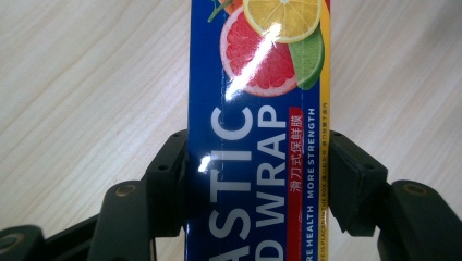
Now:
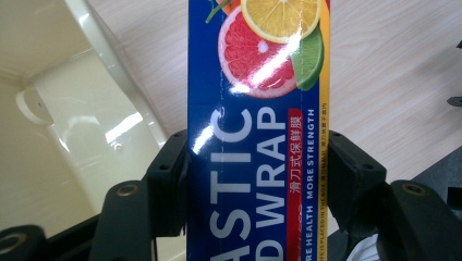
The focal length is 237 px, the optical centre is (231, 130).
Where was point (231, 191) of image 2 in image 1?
moved
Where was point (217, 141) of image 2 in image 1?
moved
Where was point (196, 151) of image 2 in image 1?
moved
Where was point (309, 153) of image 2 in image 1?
moved
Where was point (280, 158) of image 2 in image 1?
moved
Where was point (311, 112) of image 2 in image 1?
moved
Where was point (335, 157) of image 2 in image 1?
on the gripper
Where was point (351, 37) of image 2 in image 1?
hidden
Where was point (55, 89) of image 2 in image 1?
out of view
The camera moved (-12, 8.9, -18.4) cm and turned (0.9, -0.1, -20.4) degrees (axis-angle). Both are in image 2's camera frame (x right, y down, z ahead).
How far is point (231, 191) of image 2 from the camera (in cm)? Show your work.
Same point in image 1: it moved, so can't triangulate
Estimated depth ≈ 8.6 cm
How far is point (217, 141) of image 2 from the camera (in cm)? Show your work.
Same point in image 1: it moved, so can't triangulate
Estimated depth ≈ 8.6 cm
